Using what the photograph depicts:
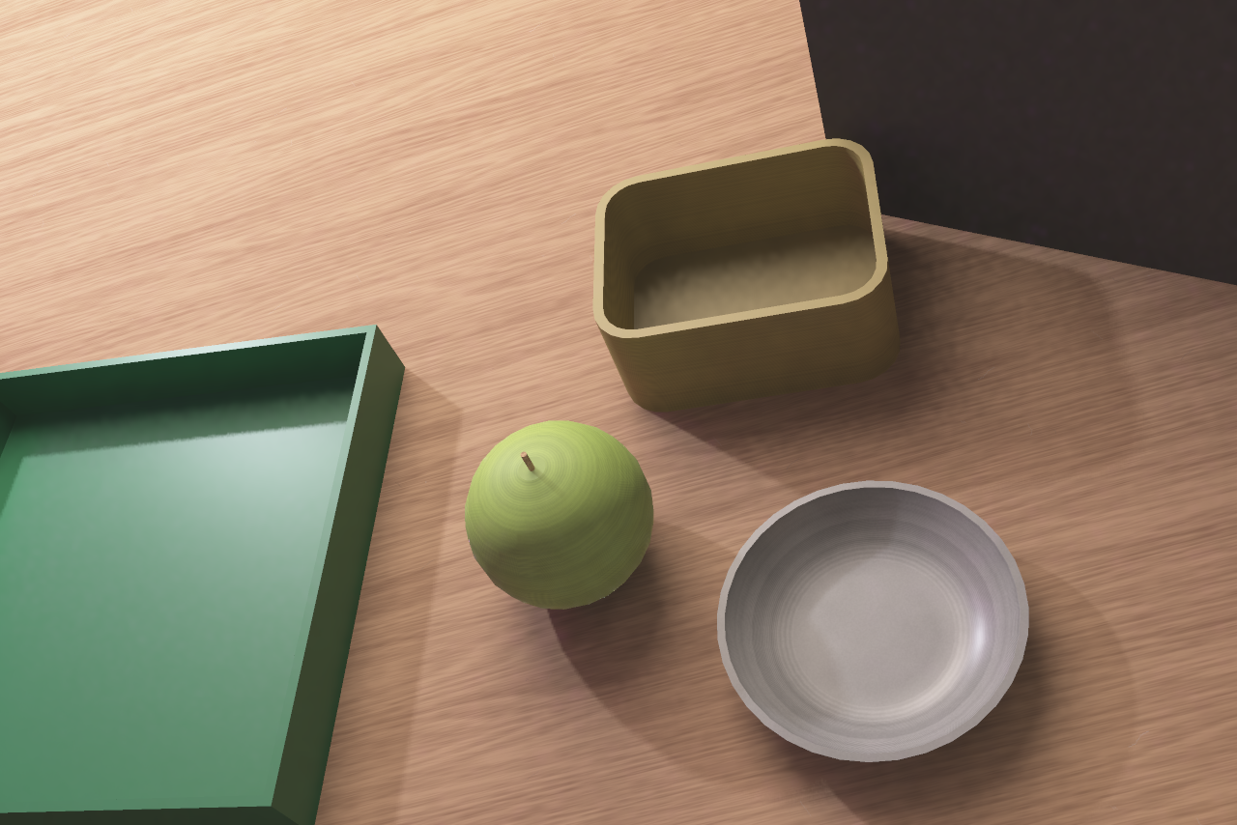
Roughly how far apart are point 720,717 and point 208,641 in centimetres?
23.7

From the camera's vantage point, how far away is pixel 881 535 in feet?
1.669

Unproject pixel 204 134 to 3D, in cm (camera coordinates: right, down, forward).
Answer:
(-25.8, -17.3, 80.0)

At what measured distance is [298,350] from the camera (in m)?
0.627

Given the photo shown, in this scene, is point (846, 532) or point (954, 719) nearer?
point (954, 719)

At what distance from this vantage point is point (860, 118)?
56.7cm

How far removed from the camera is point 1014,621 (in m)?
0.463

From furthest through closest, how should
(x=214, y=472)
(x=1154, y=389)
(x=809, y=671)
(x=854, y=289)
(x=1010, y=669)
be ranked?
(x=214, y=472) > (x=854, y=289) > (x=1154, y=389) > (x=809, y=671) > (x=1010, y=669)

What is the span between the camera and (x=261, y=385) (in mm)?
655

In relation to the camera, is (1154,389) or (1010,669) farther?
(1154,389)

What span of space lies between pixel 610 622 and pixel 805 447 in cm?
11.2

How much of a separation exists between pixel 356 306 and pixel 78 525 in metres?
0.175

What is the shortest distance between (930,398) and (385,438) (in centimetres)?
25.2

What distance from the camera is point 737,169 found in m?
0.583

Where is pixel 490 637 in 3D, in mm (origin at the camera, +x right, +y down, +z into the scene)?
(-54, 94, 539)

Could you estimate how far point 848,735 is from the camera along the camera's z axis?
0.463 metres

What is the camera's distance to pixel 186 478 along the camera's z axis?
24.93 inches
